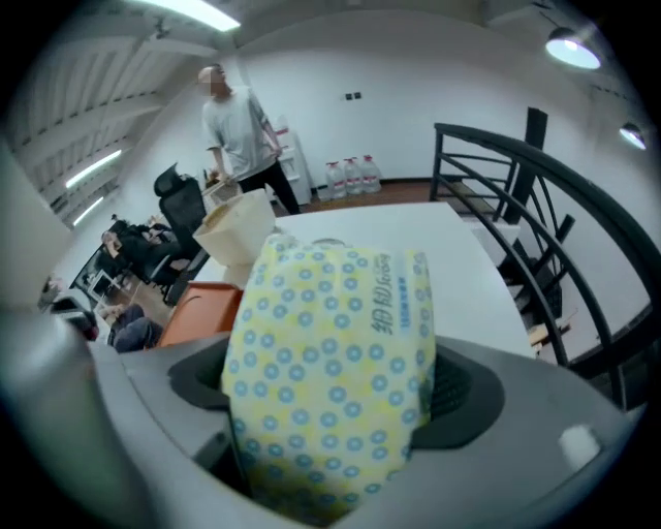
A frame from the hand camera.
<question>Is the surface at (366, 139) or is the surface at (339, 318) the farther one from the camera?</question>
<answer>the surface at (366, 139)</answer>
<question>How far back from the lens is the surface at (380, 183)?</question>
<answer>approx. 234 cm</answer>
<question>What's the depth of the surface at (368, 186) in this frame?</question>
<answer>approx. 222 cm</answer>
<question>Tell me how far into the scene the surface at (307, 340) sits, measured from the camera.</question>
<answer>approx. 6 cm</answer>
<question>Could you work out the distance between the surface at (339, 318) and the surface at (366, 139)?</question>
<answer>approx. 262 cm</answer>
<question>Depth estimate for the surface at (383, 227), please.</question>
<answer>approx. 43 cm</answer>
<question>Straight-line distance, the surface at (307, 340) to the surface at (380, 183)?</question>
<answer>approx. 275 cm</answer>
<question>Depth reading at the surface at (414, 141)?</question>
<answer>approx. 179 cm</answer>
